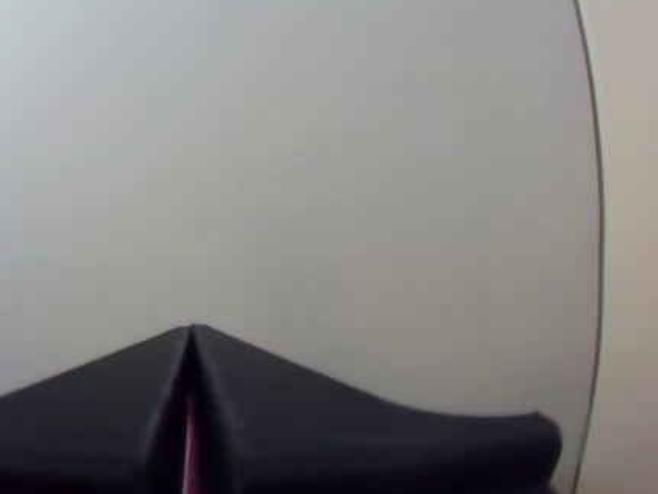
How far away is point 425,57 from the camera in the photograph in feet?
2.235

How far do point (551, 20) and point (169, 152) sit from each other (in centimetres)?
59.7

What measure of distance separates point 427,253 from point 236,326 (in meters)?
0.288

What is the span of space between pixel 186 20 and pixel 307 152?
0.771 feet

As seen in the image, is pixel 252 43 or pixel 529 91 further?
pixel 529 91

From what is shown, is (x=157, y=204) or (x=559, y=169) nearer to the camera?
(x=157, y=204)

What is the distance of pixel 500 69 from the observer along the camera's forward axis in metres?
0.703

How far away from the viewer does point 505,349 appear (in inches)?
32.13

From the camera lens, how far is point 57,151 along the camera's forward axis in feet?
2.062

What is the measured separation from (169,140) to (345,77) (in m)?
0.247

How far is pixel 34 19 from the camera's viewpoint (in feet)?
1.894

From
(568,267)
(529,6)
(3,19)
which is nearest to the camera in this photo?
(3,19)

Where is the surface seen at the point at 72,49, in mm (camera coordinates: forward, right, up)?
(599, -329, 261)

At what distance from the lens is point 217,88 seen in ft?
2.119

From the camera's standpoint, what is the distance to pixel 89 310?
2.265 feet

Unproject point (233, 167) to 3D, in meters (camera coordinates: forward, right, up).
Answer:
(0.675, -0.123, 0.103)

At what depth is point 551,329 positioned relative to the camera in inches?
32.44

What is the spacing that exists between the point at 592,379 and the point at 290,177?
2.210ft

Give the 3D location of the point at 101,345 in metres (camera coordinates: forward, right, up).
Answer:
(0.706, -0.322, -0.150)

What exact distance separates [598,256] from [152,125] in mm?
731

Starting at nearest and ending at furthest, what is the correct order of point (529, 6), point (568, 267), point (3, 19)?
point (3, 19) < point (529, 6) < point (568, 267)

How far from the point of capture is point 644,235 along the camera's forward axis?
816mm

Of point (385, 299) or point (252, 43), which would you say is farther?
point (385, 299)
